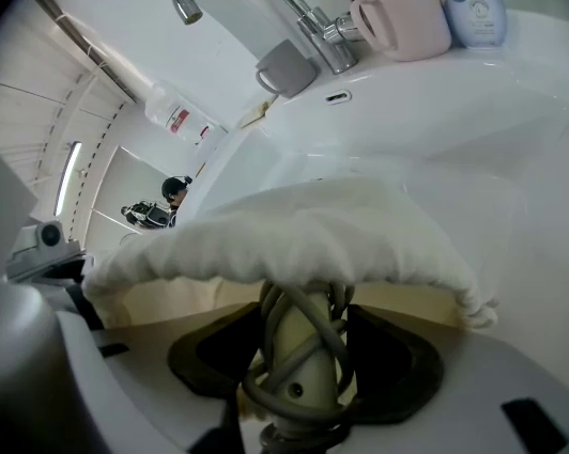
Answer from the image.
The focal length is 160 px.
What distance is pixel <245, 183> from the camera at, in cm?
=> 45.7 centimeters
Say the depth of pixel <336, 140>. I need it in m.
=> 0.277 meters
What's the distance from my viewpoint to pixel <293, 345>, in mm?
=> 69 millimeters
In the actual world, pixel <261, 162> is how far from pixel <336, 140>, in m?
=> 0.247 meters
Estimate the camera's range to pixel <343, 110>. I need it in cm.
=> 21.3 centimeters
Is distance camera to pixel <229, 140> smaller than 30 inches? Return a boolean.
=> True
